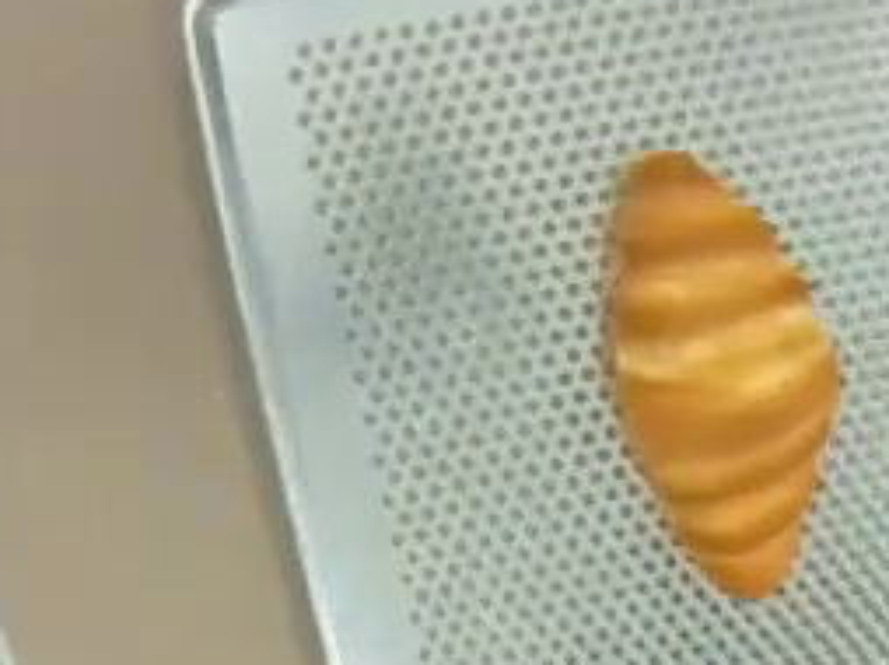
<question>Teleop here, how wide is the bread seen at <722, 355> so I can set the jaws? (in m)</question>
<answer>0.07 metres</answer>
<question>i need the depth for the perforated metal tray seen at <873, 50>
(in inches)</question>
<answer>16 inches</answer>
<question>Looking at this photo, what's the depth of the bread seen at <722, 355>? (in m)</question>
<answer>0.37 metres</answer>
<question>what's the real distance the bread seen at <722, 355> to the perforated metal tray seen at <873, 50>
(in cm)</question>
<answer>12 centimetres</answer>
